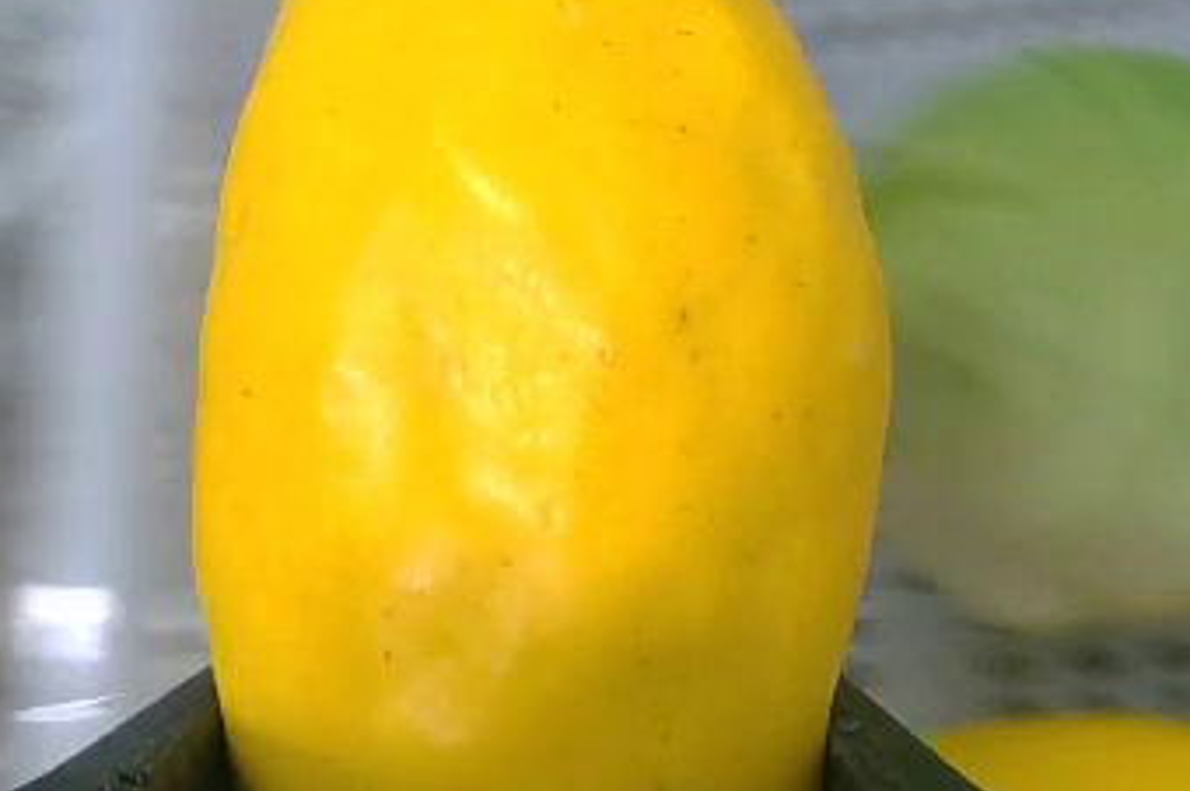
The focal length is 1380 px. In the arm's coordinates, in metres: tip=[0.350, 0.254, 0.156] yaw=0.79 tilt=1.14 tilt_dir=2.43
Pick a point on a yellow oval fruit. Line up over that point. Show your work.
Yellow oval fruit: at (544, 470)
Where the gripper would land: (523, 702)
Offset right in the image ≈ 0.011 m
Offset up in the image ≈ 0.010 m
Image right, in the arm's axes = (cos(yaw), sin(yaw)) = (cos(0.79), sin(0.79)) = (0.704, 0.710)
Image up, in the arm's axes = (-sin(yaw), cos(yaw)) = (-0.710, 0.704)
Move = offset right * image right + offset up * image up = 0.011 * (0.704, 0.710) + 0.010 * (-0.710, 0.704) = (0.001, 0.015) m
New position = tip + move = (0.350, 0.254) + (0.001, 0.015) = (0.351, 0.269) m
Length of the move = sqrt(0.001^2 + 0.015^2) = 0.015 m
Already lined up (within 0.02 m)? 0.015 < 0.02, so yes
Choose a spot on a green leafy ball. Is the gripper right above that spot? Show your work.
Green leafy ball: at (1142, 330)
Where the gripper would land: (523, 702)
Offset right in the image ≈ 0.082 m
Offset up in the image ≈ 0.063 m
Image right, in the arm's axes = (cos(yaw), sin(yaw)) = (cos(0.79), sin(0.79)) = (0.704, 0.710)
Image up, in the arm's axes = (-sin(yaw), cos(yaw)) = (-0.710, 0.704)
Move = offset right * image right + offset up * image up = 0.082 * (0.704, 0.710) + 0.063 * (-0.710, 0.704) = (0.013, 0.103) m
New position = tip + move = (0.350, 0.254) + (0.013, 0.103) = (0.363, 0.357) m
Length of the move = sqrt(0.013^2 + 0.103^2) = 0.104 m
Lined up (within 0.02 m)? 0.104 >= 0.02, so no
